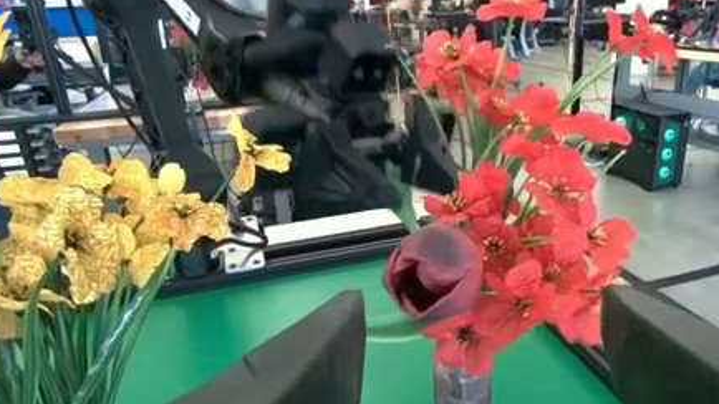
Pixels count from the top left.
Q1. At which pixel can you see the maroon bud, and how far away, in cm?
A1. (x=431, y=272), 19.3 cm

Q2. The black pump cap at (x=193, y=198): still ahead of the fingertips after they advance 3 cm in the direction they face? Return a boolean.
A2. I can't tell, because I don't see any black pump cap.

